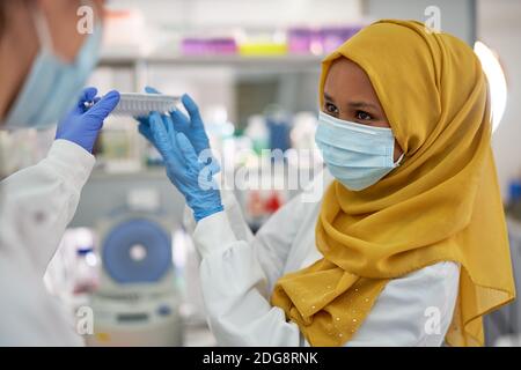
- distance from camera to the blue nitrile glove at <185, 167>: 1.51 m.
- the blue face mask at <356, 150> depth from viewpoint: 1.46 m.
- 3D distance between the blue face mask at <356, 150> and the blue nitrile glove at <185, 167>: 0.30 m.
- distance camera to point <81, 119>: 1.39 m.
- point-to-point distance point <354, 229>–point <338, 115>: 0.21 m.
- measured depth of point <338, 115>: 1.47 m.
